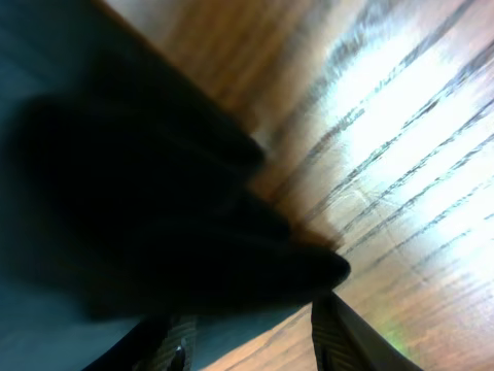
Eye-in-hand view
In the tool frame, what's the up-or-down component of the offset to the grey garment at 13,47 from the tool axis? Give it in centimeters. 6.9 cm up
Identify whether the grey garment at 13,47 is left or right of the gripper in the image. Left
At what distance from the camera does the grey garment at 13,47 appear? Give it in centimeters. 6.1 cm
